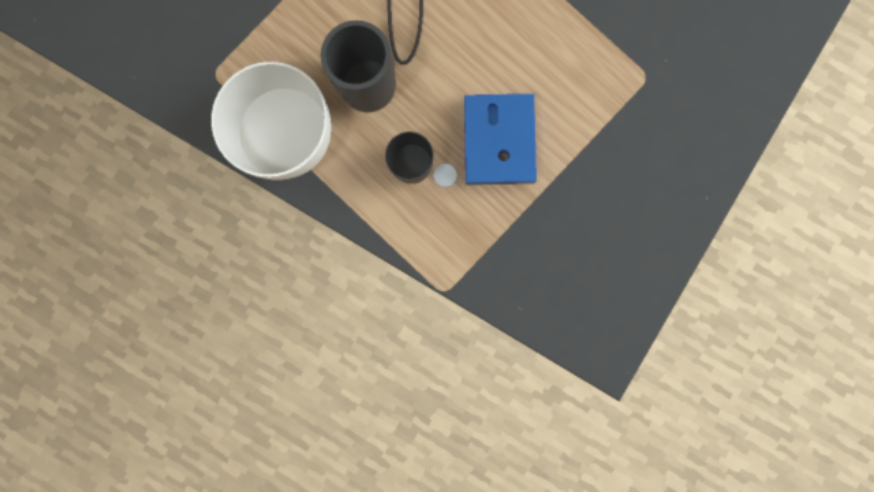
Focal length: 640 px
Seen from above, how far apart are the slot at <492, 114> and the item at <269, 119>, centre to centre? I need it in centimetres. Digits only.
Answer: 22.4
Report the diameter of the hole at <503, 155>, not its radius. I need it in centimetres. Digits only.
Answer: 1.3
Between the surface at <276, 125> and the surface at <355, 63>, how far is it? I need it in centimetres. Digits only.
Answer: 10.8
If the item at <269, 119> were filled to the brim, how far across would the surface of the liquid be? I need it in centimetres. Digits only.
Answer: 11.0
